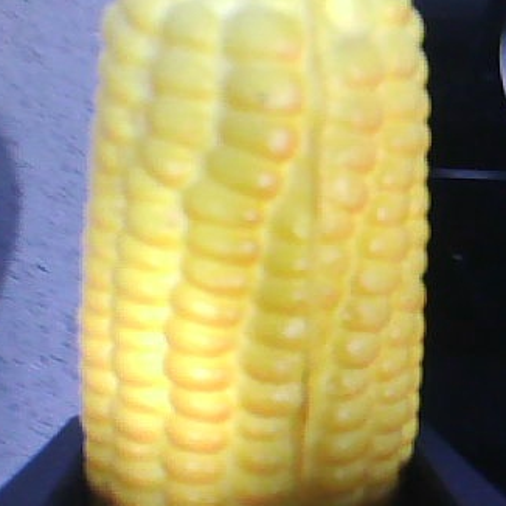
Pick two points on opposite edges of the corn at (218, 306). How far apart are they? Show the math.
Physical size ≈ 4.2 cm
Opposite edges: (84, 304), (421, 310)
Size in pixels = √((421 - 84)² + (310 - 304)²) = 337 px
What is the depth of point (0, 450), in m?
0.30
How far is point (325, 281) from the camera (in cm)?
8.6
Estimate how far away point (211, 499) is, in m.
0.09
